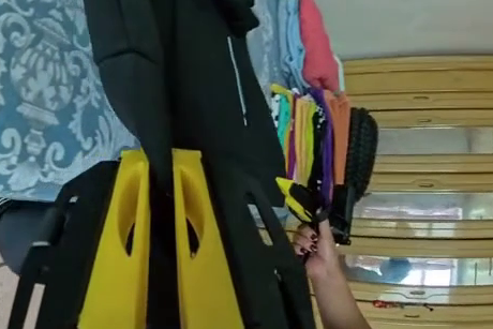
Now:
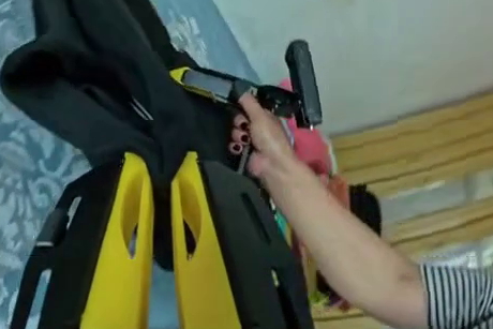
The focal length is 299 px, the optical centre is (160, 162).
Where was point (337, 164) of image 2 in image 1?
[344, 85]
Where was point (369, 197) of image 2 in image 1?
[369, 125]
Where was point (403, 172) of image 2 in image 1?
[409, 107]
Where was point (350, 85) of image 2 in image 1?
[371, 9]
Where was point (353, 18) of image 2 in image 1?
out of view
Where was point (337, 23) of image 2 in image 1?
out of view
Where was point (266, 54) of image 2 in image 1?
out of view
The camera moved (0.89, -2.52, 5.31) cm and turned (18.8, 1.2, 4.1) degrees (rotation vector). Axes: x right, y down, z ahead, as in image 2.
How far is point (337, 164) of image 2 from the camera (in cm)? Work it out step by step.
In image 1: (344, 85)
Lens distortion: too large to triangulate
Estimated depth ≈ 173.5 cm
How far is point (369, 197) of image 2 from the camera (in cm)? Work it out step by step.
In image 1: (369, 125)
Lens distortion: too large to triangulate
Estimated depth ≈ 104.1 cm
